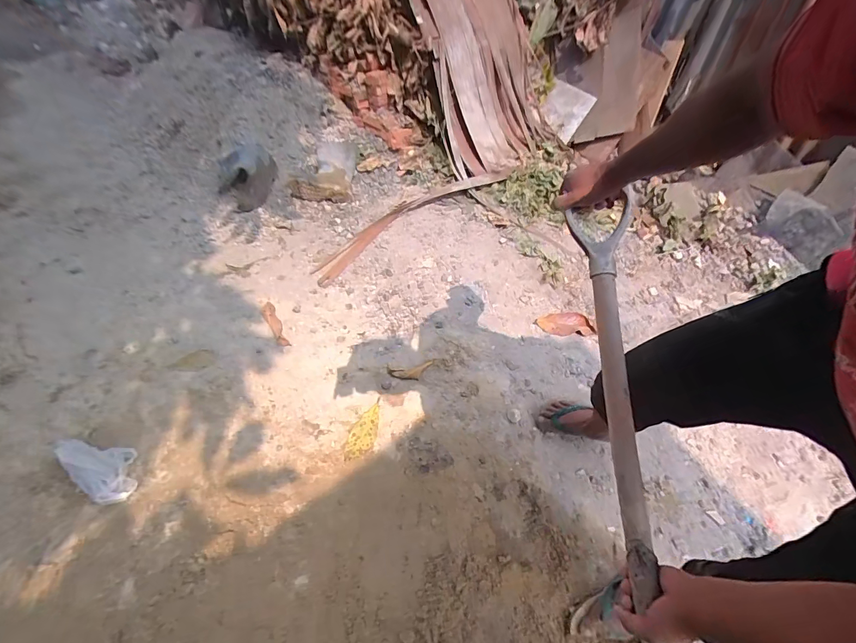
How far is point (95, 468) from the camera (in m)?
0.92
